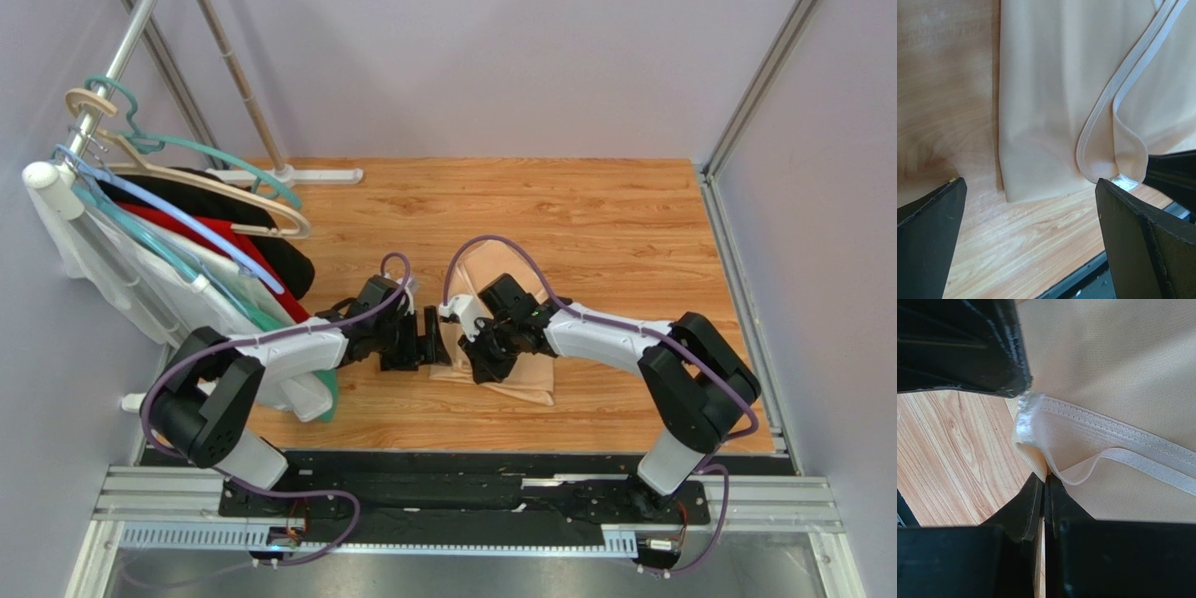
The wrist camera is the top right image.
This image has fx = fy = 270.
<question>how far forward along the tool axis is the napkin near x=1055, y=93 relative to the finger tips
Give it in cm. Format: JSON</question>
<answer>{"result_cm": 5.0}</answer>
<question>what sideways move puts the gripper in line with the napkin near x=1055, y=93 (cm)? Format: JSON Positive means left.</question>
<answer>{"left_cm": -1.5}</answer>
